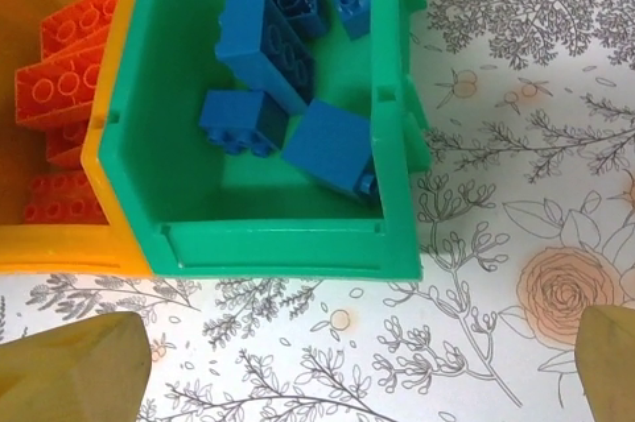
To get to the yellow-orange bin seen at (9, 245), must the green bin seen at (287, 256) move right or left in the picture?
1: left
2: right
1: left
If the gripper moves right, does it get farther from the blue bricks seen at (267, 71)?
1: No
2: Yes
2: Yes
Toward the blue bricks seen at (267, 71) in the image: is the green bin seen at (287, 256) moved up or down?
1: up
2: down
1: up
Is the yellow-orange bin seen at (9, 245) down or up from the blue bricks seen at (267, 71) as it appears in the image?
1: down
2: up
1: down
